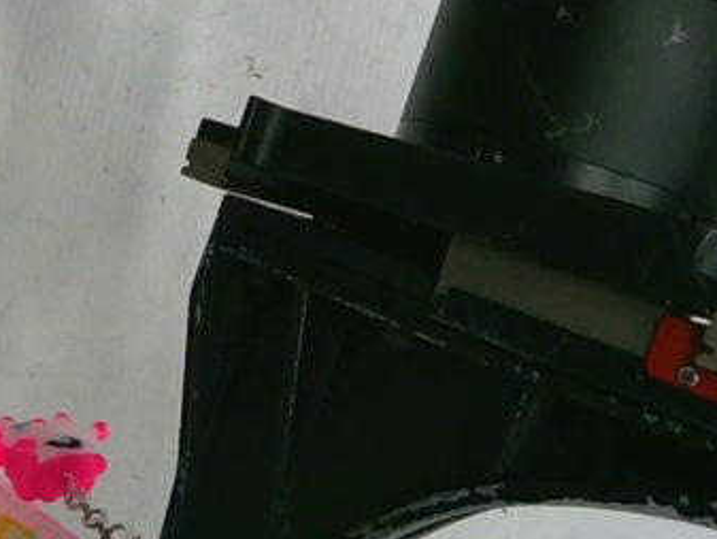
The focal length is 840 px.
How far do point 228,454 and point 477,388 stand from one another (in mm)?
49

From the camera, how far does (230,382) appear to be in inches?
6.07

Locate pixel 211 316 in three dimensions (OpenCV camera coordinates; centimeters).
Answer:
(-2.8, 0.9, 15.7)

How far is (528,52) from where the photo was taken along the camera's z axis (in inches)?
5.07

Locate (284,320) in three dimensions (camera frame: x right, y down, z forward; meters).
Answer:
(-0.014, 0.009, 0.151)

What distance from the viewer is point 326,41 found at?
0.320m

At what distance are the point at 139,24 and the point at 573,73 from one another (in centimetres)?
19.4

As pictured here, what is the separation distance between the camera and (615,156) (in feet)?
0.413

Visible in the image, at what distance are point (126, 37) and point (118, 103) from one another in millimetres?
23

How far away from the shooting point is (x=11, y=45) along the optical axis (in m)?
0.258

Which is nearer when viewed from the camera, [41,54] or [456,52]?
[456,52]

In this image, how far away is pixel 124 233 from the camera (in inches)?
11.41

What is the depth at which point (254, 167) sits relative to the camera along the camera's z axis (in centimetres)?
14.3

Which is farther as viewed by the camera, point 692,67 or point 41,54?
point 41,54

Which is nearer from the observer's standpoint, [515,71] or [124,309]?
[515,71]

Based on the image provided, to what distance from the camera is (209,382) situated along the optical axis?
0.511 ft

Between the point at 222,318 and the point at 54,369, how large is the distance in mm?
155
